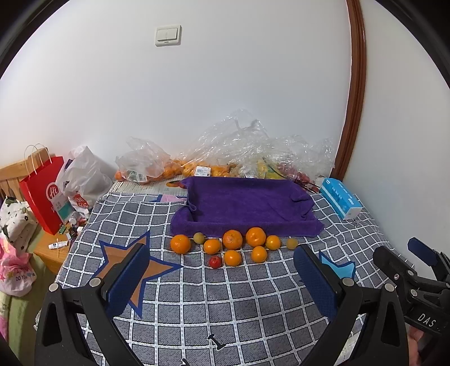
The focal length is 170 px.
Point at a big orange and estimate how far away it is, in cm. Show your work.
Pixel: (180, 243)
Endpoints: (180, 234), (180, 254)
Apparent size = 254 − 234 = 20 px
Actual size ≈ 4.0 cm
Distance = focal length × actual size / apparent size = 170 × 4.0 / 20 = 34.0 cm
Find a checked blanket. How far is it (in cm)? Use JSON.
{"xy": [225, 304], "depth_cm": 24.4}
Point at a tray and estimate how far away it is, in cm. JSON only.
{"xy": [245, 202], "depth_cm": 49.1}
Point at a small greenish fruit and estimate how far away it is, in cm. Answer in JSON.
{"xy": [199, 238], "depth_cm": 35.2}
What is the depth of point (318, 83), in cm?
51.0
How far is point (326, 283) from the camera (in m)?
0.065
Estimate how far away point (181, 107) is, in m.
0.536
